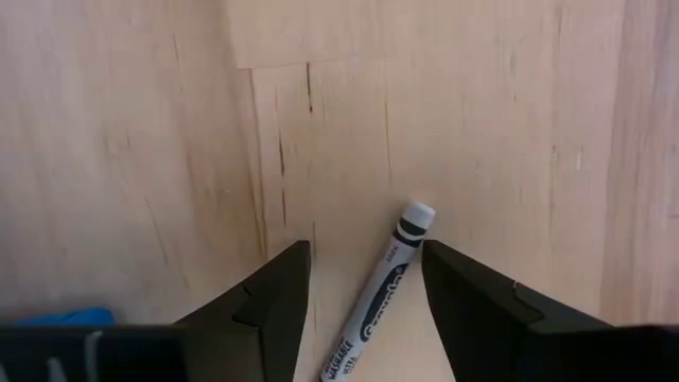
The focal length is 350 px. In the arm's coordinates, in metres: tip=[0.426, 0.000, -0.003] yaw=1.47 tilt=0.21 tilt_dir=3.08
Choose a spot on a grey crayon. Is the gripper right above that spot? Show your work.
Grey crayon: pixel (384, 295)
Where the gripper would land: (371, 250)
Offset right in the picture ≈ 0.004 m
Offset up in the picture ≈ -0.014 m
Picture right, in the arm's axes = (cos(yaw), sin(yaw)) = (cos(1.47), sin(1.47)) = (0.101, 0.995)
Picture up, in the arm's axes = (-sin(yaw), cos(yaw)) = (-0.995, 0.101)
Move = offset right × picture right + offset up × picture up = 0.004 × (0.101, 0.995) + (-0.014) × (-0.995, 0.101) = (0.014, 0.003) m
Target = tip + move = (0.426, 0.000) + (0.014, 0.003) = (0.440, 0.003) m
Length of the move = √(0.014² + 0.003²) = 0.014 m
Lined up (within 0.02 m)? 0.014 < 0.02, so yes
